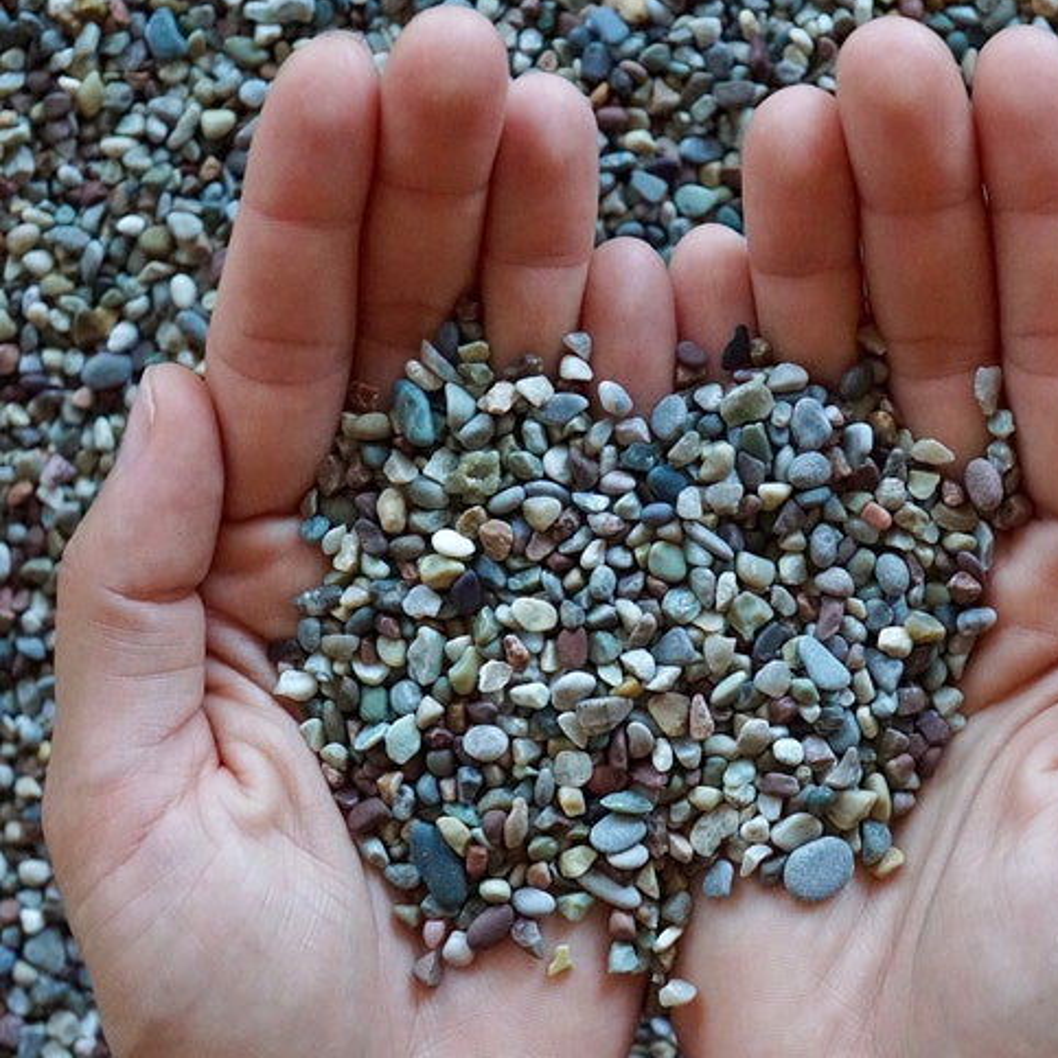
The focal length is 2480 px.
**Question:** Give your best guess for how wide the pile of pebbles located at (636, 638) is. In centimetres, please.
**Answer:** Something like 10cm.

**Question:** Checking: how far is the pile of pebbles located at (636, 638) from the flat oval stone located at (439, 866) (centimetres)?
**Answer:** About 4cm.

